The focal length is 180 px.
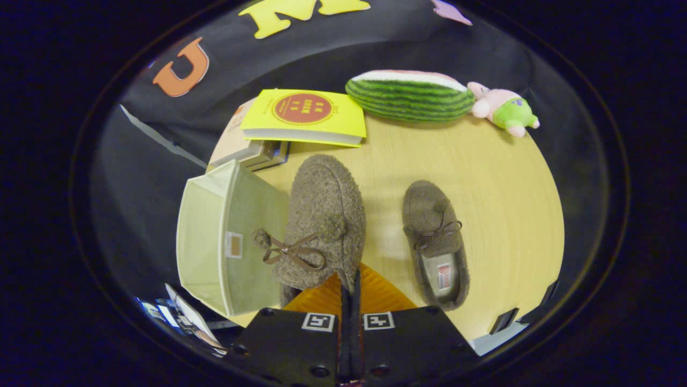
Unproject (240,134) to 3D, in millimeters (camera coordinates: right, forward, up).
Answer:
(-267, 345, 186)

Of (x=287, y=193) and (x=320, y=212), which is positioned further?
(x=287, y=193)

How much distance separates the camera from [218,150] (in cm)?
35.5

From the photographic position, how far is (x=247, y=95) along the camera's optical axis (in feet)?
1.488

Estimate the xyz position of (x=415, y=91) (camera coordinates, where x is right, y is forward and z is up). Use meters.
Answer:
(0.127, 0.257, 0.239)

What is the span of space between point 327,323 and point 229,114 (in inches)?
31.69

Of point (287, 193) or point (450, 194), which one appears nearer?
point (450, 194)

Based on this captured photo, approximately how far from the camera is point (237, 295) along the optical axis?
17.5 centimetres

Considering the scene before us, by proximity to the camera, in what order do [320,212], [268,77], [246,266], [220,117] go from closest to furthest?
[320,212] < [246,266] < [268,77] < [220,117]

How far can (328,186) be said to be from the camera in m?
0.139

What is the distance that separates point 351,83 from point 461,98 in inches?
9.87

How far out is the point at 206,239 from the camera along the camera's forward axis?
30.5cm

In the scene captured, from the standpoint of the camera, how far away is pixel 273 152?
1.267ft

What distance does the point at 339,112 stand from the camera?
365 millimetres

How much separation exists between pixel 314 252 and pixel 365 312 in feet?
0.199

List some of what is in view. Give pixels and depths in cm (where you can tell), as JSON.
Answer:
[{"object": "watermelon plush", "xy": [410, 95], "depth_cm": 26.8}, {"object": "yellow book", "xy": [303, 115], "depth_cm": 33.4}, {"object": "brown fuzzy slipper", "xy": [324, 215]}, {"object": "wooden table", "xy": [483, 177], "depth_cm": 29.0}, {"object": "pale green storage box", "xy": [214, 236], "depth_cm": 32.9}]

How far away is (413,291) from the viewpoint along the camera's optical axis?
0.264 metres

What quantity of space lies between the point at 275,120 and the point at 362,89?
0.200 m
